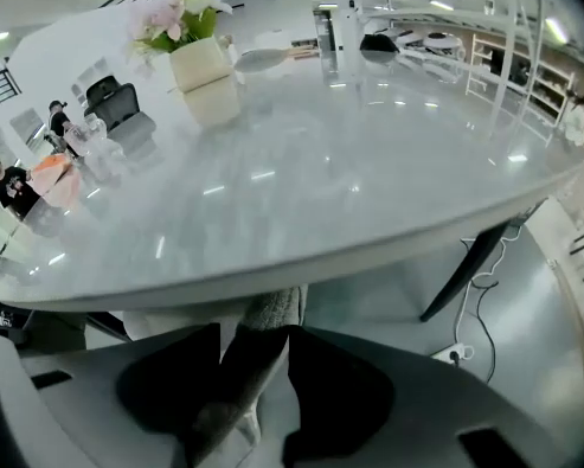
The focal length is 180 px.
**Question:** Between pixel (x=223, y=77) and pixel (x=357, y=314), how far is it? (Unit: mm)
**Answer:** 806 mm

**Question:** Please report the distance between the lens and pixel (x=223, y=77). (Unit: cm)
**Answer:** 23.3 cm

